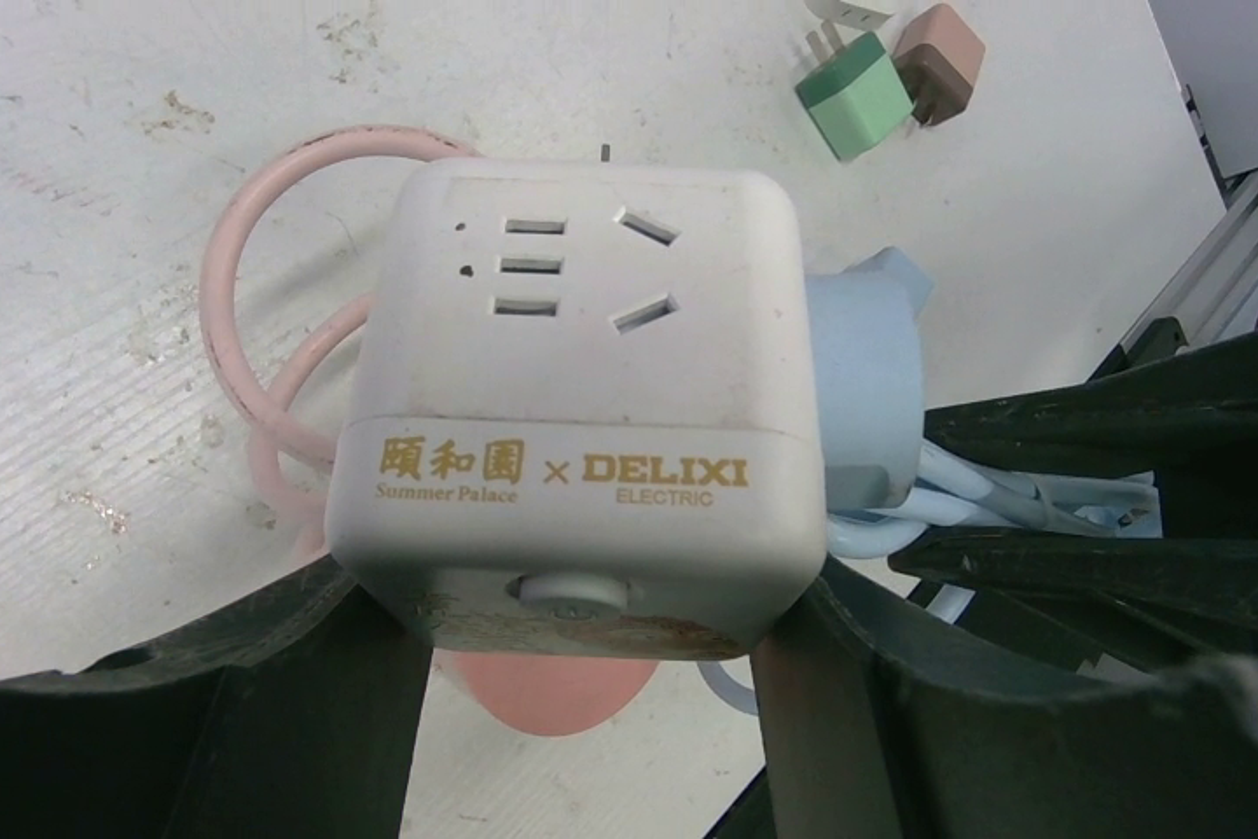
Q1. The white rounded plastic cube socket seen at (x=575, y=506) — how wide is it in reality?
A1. 52 millimeters

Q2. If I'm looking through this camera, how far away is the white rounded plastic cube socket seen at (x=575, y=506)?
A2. 78 millimeters

